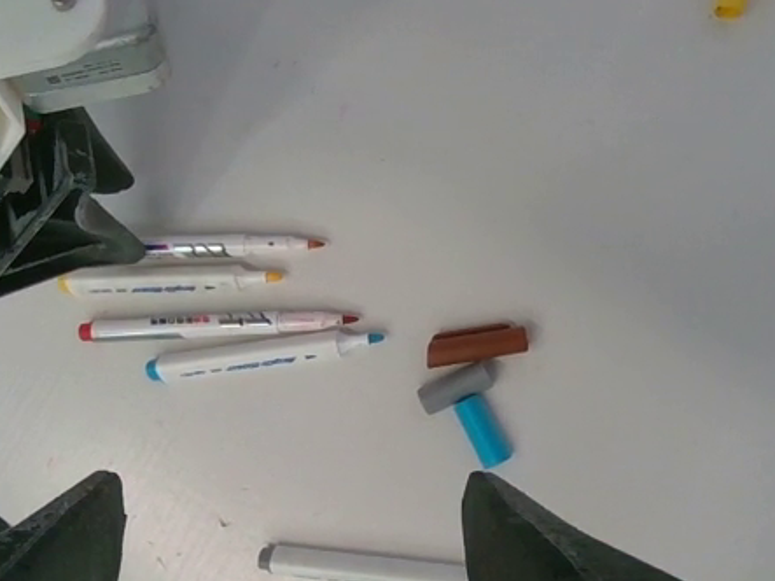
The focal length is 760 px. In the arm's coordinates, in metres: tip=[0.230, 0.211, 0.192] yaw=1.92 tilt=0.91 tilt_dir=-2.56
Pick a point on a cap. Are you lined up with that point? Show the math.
Cap: at (473, 408)
Spot straight below the gripper: (422, 431)
Error right in the picture ≈ 0.022 m
Error up in the picture ≈ 0.011 m
Picture right, in the arm's axes = (cos(yaw), sin(yaw)) = (cos(1.92), sin(1.92)) = (-0.342, 0.940)
Picture up, in the arm's axes = (-sin(yaw), cos(yaw)) = (-0.940, -0.342)
Move = error right × picture right + error up × picture up = 0.022 × (-0.342, 0.940) + 0.011 × (-0.940, -0.342) = (-0.018, 0.017) m
Goal = tip + move = (0.230, 0.211) + (-0.018, 0.017) = (0.212, 0.228) m
Length of the move = √((-0.018)² + 0.017²) = 0.025 m
Lined up (within 0.02 m)? 0.025 ≥ 0.02, so no
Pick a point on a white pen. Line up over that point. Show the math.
White pen: at (237, 324)
Spot straight below the gripper: (422, 431)
Error right in the picture ≈ -0.082 m
Error up in the picture ≈ 0.048 m
Picture right, in the arm's axes = (cos(yaw), sin(yaw)) = (cos(1.92), sin(1.92)) = (-0.342, 0.940)
Picture up, in the arm's axes = (-sin(yaw), cos(yaw)) = (-0.940, -0.342)
Move = error right × picture right + error up × picture up = -0.082 × (-0.342, 0.940) + 0.048 × (-0.940, -0.342) = (-0.017, -0.093) m
Goal = tip + move = (0.230, 0.211) + (-0.017, -0.093) = (0.213, 0.118) m
Length of the move = √((-0.017)² + (-0.093)²) = 0.095 m
Lined up before moving (within 0.02 m)? 0.095 ≥ 0.02, so no
